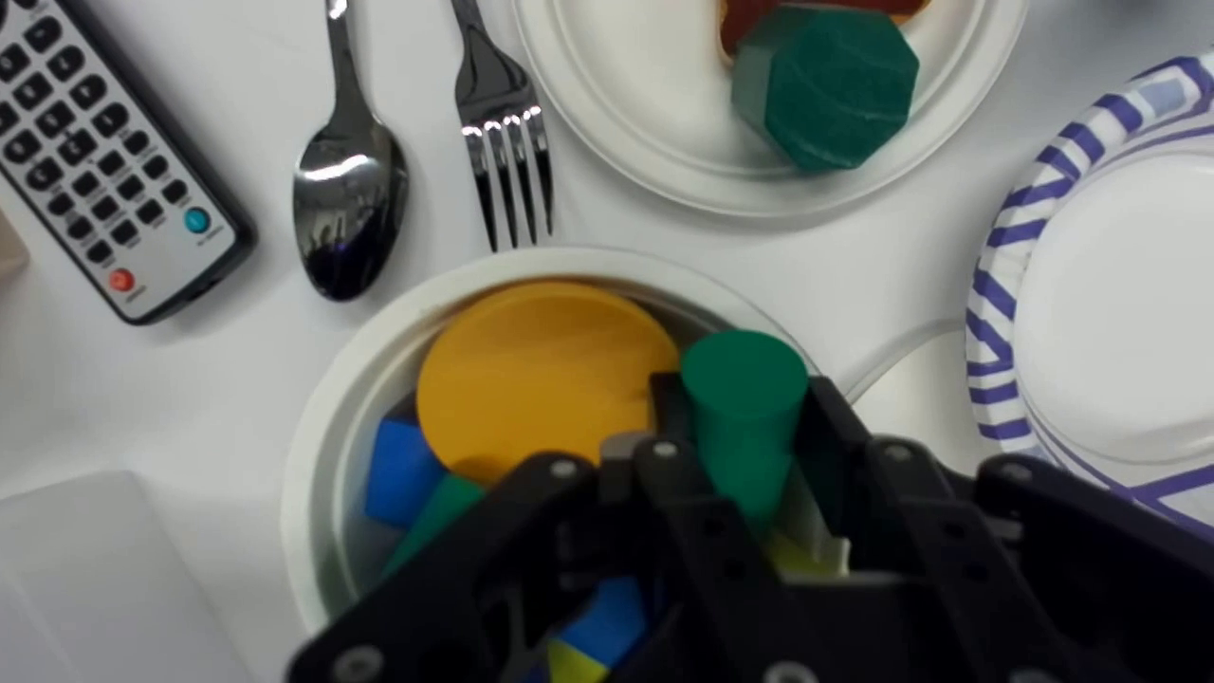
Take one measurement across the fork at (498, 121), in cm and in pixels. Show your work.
Actual size ≈ 2.5 cm
Edges: (460, 129), (541, 113)
Size in pixels = √((541 − 460)² + (129 − 113)²) = 83 px
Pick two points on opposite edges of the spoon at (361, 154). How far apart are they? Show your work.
Actual size ≈ 2.9 cm
Edges: (308, 144), (405, 162)
Size in pixels = √((405 − 308)² + (162 − 144)²) = 99 px
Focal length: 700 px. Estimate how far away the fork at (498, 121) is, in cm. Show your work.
Depth = focal length × actual size ÷ size in pixels = 700 × 2.5 ÷ 83 = 21.1 cm
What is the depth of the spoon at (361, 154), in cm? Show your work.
Depth = focal length × actual size ÷ size in pixels = 700 × 2.9 ÷ 99 = 20.5 cm
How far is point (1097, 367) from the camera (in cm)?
22.3
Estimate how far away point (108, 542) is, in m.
0.218
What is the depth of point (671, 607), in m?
0.092
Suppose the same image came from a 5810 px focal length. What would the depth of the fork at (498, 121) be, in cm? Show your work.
Depth = focal length × actual size ÷ size in pixels = 5810 × 2.5 ÷ 83 = 175.0 cm
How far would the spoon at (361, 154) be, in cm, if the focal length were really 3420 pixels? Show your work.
Depth = focal length × actual size ÷ size in pixels = 3420 × 2.9 ÷ 99 = 100.2 cm
